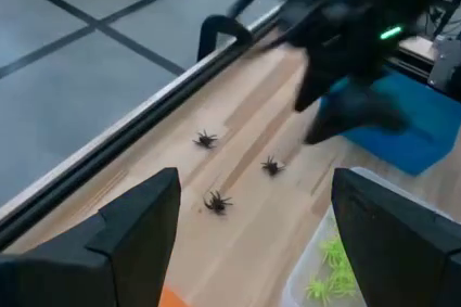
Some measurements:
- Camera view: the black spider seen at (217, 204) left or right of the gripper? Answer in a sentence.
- Relative to my fingers, the black spider seen at (217, 204) is on my left.
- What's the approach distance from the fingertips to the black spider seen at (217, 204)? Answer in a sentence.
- Counting only the direction the gripper points, the black spider seen at (217, 204) is ahead of the jaw tips by 27 centimeters.
